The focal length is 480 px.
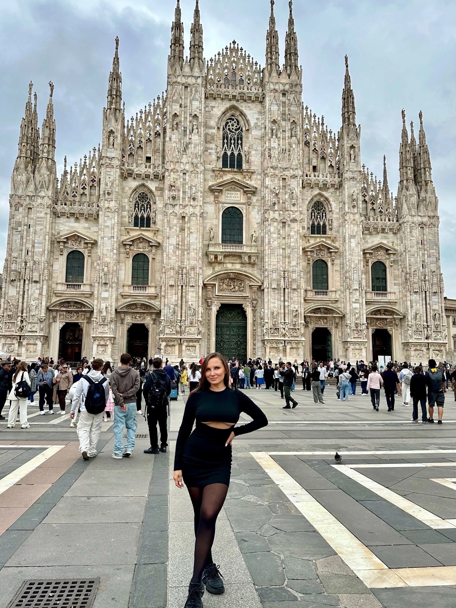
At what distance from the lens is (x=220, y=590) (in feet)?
11.3

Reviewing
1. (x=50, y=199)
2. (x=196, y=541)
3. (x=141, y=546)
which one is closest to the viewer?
(x=196, y=541)

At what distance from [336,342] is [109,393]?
86.5ft

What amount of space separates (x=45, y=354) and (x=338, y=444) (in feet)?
87.1

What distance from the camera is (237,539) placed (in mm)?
4607

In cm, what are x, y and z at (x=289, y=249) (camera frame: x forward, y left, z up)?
(3362, -430, 386)

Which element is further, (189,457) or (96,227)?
(96,227)

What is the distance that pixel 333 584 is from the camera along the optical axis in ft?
12.1

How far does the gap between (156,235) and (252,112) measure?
38.8 feet

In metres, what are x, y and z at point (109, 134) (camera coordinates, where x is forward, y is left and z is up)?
(32.65, 8.16, 11.69)

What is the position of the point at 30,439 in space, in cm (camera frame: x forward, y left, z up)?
(975, 406, -279)

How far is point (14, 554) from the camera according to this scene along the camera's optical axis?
415 centimetres

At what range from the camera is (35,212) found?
104 feet

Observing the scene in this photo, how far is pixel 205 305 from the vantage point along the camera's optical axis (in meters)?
33.6

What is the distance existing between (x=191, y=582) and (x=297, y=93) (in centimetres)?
3667

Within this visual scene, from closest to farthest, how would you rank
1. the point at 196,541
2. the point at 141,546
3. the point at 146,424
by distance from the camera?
1. the point at 196,541
2. the point at 141,546
3. the point at 146,424

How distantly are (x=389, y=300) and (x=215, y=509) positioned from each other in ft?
112

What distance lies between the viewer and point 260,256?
34340 mm

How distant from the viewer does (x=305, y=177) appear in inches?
1390

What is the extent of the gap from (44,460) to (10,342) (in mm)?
25677

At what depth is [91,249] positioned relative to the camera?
33252 millimetres

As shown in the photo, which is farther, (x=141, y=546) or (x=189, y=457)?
(x=141, y=546)

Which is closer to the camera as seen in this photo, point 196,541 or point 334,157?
point 196,541
